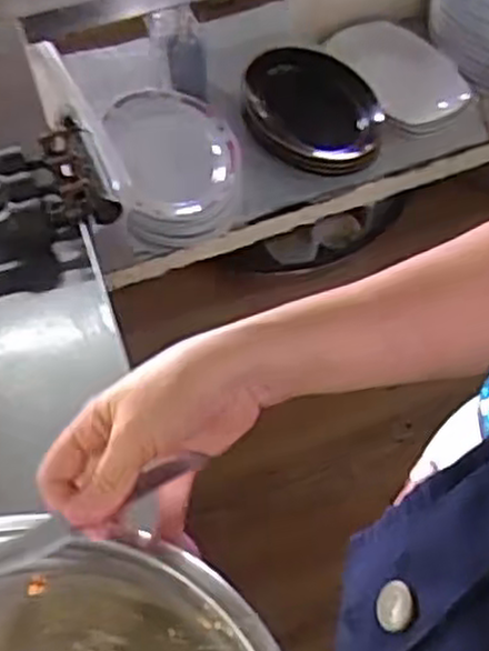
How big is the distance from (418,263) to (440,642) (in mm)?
228

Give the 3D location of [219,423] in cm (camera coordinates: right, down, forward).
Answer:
(-1.2, 4.8, 41.0)

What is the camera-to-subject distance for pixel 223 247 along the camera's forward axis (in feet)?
4.768

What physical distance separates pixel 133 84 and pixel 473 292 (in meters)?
1.296

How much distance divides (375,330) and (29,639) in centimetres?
28.0

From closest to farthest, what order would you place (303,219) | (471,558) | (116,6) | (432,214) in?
(471,558) < (116,6) < (303,219) < (432,214)

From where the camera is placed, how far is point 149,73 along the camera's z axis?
1.603 meters

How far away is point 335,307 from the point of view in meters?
0.414

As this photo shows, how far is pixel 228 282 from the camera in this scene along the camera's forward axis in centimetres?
165.6

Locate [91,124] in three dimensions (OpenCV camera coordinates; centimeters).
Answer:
(-26.3, -34.9, 142.3)

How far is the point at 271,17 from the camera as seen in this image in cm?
183.3

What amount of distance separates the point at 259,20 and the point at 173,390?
5.286ft

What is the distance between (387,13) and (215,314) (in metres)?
0.740

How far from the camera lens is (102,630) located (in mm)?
494

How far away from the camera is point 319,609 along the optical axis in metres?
1.376

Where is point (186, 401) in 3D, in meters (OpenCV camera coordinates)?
(-0.027, 0.036, 0.397)

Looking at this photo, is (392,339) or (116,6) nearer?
(392,339)

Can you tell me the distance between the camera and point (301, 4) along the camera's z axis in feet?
5.353

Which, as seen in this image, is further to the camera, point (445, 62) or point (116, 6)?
point (445, 62)

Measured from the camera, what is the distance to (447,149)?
1.532 meters

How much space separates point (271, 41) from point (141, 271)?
769mm

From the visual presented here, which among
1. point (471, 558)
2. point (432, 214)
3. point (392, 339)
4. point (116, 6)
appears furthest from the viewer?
point (432, 214)
